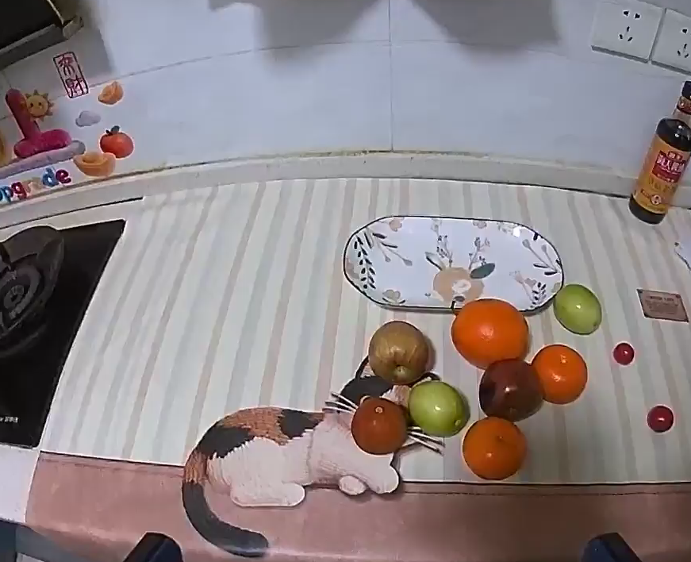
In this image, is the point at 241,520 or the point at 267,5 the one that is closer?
the point at 241,520

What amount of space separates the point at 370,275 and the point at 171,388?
0.28 meters

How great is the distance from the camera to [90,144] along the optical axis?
73.0cm

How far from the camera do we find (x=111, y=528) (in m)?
0.43

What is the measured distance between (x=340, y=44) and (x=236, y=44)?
0.459ft

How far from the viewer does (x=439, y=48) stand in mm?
592

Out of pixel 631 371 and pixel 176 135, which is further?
pixel 176 135

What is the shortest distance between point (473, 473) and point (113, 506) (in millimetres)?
393

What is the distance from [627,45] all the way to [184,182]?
2.298 ft

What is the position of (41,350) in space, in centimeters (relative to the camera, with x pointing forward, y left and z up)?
(60.3, 44.1, -7.5)

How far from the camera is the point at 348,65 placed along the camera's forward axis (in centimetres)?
62.7

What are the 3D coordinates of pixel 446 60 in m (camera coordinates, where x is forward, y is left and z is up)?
(0.604, -0.127, 0.305)

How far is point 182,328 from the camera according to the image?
60.0 centimetres

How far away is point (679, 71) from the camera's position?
0.53m

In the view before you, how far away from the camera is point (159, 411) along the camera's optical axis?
0.52 meters

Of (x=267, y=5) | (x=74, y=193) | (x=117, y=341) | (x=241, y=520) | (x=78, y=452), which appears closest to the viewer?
(x=241, y=520)

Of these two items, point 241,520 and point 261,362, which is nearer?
point 241,520

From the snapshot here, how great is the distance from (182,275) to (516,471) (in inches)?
19.71

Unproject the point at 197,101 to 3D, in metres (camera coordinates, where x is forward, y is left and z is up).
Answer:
(0.677, 0.220, 0.279)

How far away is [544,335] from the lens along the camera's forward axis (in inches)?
21.48

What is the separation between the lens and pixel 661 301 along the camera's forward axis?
0.57 meters

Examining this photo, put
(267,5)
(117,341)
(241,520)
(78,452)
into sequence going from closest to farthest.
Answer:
(241,520), (78,452), (267,5), (117,341)

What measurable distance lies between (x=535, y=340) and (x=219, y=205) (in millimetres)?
510
